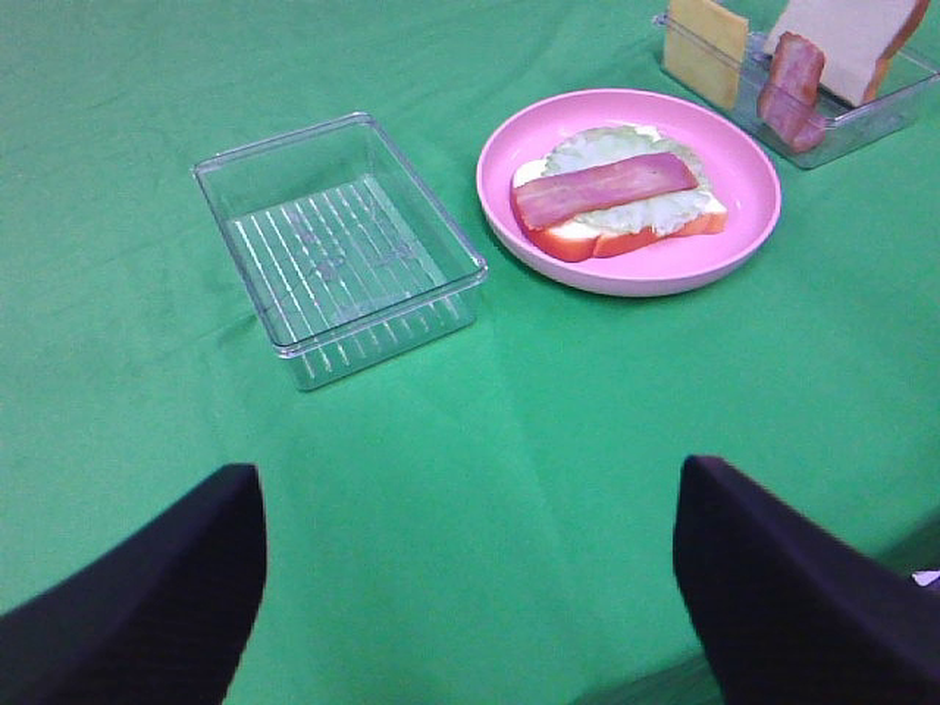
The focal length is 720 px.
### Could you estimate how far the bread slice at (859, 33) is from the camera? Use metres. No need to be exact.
Roughly 0.59 metres from the viewpoint.

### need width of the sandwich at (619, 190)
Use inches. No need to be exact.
6 inches, roughly.

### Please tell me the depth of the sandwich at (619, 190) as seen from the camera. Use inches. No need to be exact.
Looks like 20 inches.

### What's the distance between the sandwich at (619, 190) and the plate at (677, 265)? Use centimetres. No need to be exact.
Looks like 7 centimetres.

